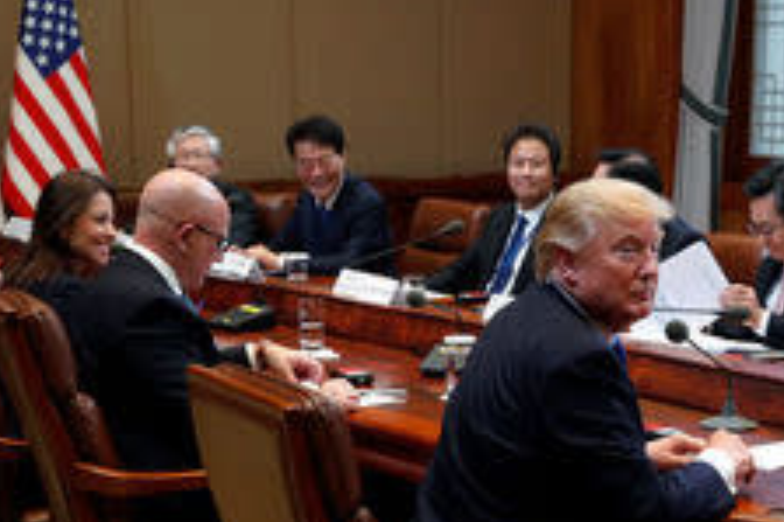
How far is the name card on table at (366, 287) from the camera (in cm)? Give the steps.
Edges: (333, 282), (399, 296)
True span parallel to the image plane ≈ 19.7 cm
Span in pixels = √((399 - 333)² + (296 - 282)²) = 67 px
Focal length ≈ 1750 px
Distance = focal length · true span / span in pixels = 1750 · 19.7 / 67 = 514.6 cm
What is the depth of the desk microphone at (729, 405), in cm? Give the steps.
Edges: (684, 319), (731, 430)
True span parallel to the image plane ≈ 25.2 cm
Span in pixels = √((731 - 684)² + (430 - 319)²) = 121 px
Distance = focal length · true span / span in pixels = 1750 · 25.2 / 121 = 364.5 cm
